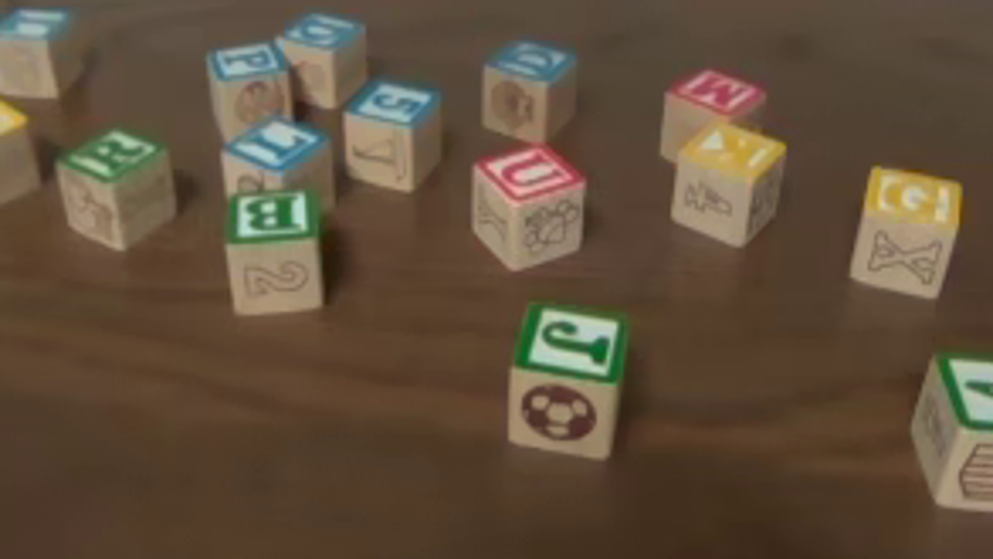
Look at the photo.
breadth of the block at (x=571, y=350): 3.1 cm
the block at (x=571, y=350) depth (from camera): 31.3 cm
